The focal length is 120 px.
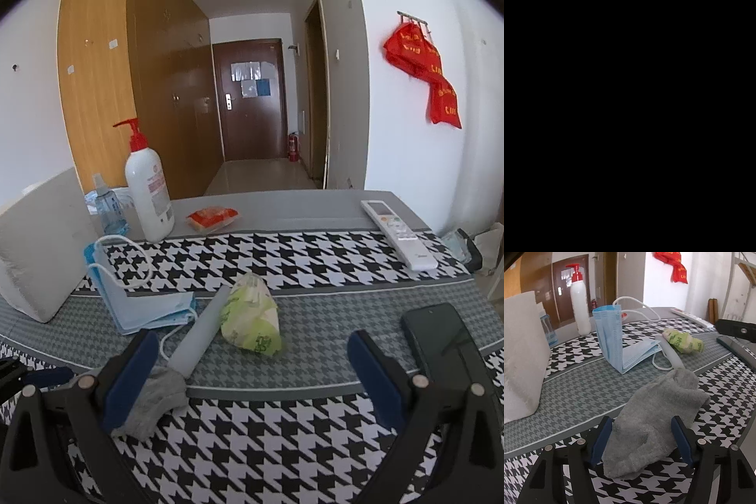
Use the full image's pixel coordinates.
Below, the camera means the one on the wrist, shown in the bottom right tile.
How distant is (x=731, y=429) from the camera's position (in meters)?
0.102

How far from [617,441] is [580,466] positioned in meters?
0.058

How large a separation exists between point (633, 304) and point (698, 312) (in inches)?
45.16

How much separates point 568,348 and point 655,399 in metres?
0.224

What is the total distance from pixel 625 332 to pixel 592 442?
26.0 centimetres

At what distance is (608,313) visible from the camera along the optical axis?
0.122m

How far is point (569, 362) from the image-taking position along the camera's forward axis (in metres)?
0.206

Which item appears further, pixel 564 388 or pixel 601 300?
pixel 601 300

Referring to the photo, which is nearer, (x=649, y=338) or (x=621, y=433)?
(x=621, y=433)

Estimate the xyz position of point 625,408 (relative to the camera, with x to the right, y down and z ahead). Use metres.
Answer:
(-0.005, 0.035, 0.133)

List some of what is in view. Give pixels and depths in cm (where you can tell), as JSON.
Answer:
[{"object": "blue face mask", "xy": [621, 345], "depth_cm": 14.7}, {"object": "grey sock", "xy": [651, 422], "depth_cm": 11.5}, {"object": "white foam block", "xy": [510, 361]}, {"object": "houndstooth tablecloth", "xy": [727, 407], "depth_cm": 12.6}]

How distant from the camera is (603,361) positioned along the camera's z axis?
7.84 inches

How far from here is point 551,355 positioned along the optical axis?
23.1cm

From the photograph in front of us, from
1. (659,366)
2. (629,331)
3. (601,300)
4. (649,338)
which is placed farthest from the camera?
(601,300)

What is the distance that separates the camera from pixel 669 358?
0.602 ft

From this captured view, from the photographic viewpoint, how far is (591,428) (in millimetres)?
120

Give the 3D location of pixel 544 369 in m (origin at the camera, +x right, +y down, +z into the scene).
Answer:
(-0.166, -0.020, 0.189)

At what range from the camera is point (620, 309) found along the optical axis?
120 millimetres
